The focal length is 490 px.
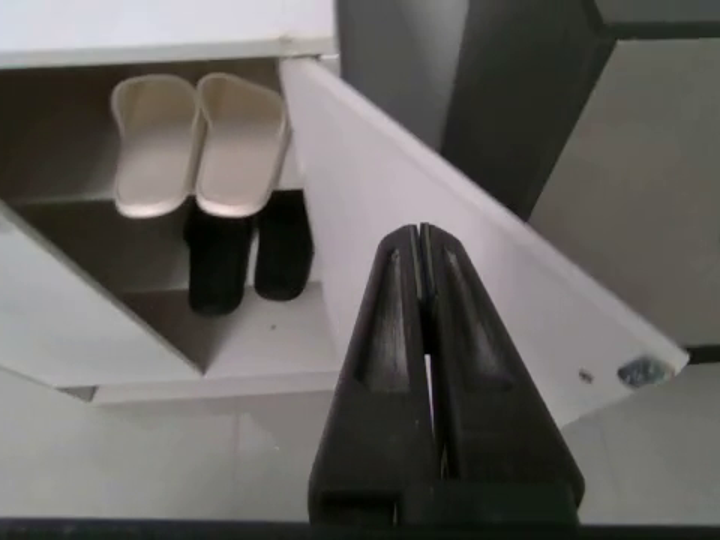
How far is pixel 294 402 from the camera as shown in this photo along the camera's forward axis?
1047 mm

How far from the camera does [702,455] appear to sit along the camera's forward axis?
3.227ft

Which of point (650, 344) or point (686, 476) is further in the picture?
point (686, 476)

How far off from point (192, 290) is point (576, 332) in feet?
1.962

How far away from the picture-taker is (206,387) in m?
1.048

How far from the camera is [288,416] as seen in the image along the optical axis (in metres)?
1.036

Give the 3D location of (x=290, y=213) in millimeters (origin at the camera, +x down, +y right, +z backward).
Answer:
(-88, -108, -769)

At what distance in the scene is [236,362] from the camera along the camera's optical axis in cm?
91.4

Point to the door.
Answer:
[342, 179]

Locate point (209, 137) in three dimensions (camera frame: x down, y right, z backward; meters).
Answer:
(-0.143, -0.162, -0.532)

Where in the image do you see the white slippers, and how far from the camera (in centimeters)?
(239, 150), 52.3 centimeters

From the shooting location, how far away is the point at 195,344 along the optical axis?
0.934 m

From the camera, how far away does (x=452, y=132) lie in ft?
2.487

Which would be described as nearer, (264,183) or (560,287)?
(560,287)

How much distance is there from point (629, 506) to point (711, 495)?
0.183m

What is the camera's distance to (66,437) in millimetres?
1024

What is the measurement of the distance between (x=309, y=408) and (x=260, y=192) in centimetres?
66.4

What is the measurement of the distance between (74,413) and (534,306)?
108.3cm

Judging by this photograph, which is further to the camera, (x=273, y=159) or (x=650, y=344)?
(x=273, y=159)
